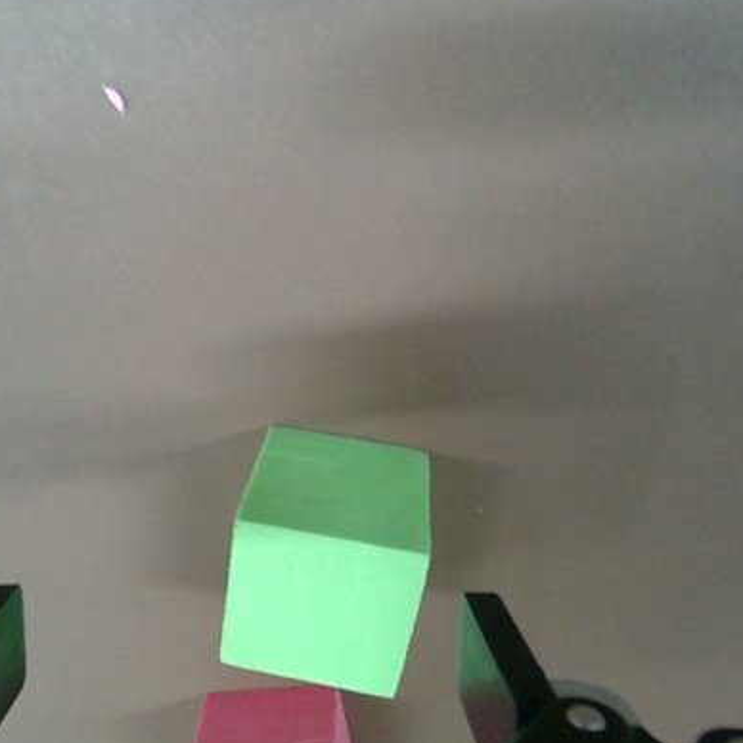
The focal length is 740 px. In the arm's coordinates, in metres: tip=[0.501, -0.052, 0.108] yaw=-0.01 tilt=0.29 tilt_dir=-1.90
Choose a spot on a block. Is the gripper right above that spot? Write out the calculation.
Block: at (332, 533)
Going straight down, the gripper lands at: (288, 408)
Gap right in the picture ≈ 0.017 m
Gap up in the picture ≈ -0.015 m
Picture right, in the arm's axes = (cos(yaw), sin(yaw)) = (cos(-0.01), sin(-0.01)) = (1.000, -0.010)
Picture up, in the arm's axes = (-sin(yaw), cos(yaw)) = (0.010, 1.000)
Move = gap right × picture right + gap up × picture up = 0.017 × (1.000, -0.010) + (-0.015) × (0.010, 1.000) = (0.017, -0.015) m
New position = tip + move = (0.501, -0.052) + (0.017, -0.015) = (0.518, -0.067) m
Distance to move = √(0.017² + (-0.015)²) = 0.023 m
Lined up (within 0.02 m)? 0.023 ≥ 0.02, so no
